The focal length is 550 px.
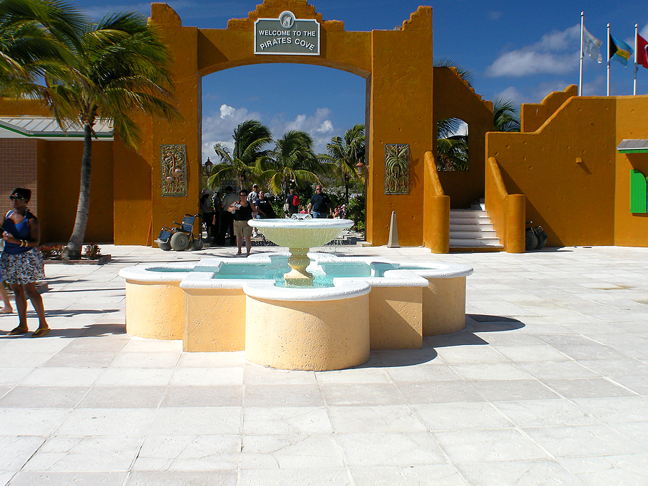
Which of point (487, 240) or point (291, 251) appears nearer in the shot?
point (291, 251)

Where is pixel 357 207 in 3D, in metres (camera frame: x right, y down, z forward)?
(1.33, -1.42, 22.00)

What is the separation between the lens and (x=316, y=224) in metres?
5.83

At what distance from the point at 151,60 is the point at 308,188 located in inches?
547

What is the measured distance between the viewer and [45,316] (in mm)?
6821

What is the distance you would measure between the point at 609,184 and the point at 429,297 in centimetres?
1325

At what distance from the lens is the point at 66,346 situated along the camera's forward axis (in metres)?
5.86

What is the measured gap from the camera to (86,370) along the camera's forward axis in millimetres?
5092

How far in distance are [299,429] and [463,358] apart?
2.32m

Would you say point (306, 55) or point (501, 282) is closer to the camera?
point (501, 282)

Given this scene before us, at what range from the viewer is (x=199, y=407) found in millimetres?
4244

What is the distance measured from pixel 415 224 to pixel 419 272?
1080 centimetres

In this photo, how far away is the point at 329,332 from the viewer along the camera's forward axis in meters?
5.02

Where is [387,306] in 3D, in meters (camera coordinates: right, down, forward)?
(0.65, 0.65, 5.76)

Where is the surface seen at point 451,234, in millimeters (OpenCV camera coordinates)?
(3792, -256, 16520)

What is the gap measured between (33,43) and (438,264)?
23.6ft

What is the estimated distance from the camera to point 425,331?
6482mm

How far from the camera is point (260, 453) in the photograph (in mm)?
3528

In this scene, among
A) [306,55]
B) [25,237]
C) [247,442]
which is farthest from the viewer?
[306,55]

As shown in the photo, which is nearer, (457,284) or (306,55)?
(457,284)

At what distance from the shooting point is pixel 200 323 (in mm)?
5550

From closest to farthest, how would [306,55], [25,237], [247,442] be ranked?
[247,442] < [25,237] < [306,55]

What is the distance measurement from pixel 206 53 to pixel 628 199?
44.2 ft
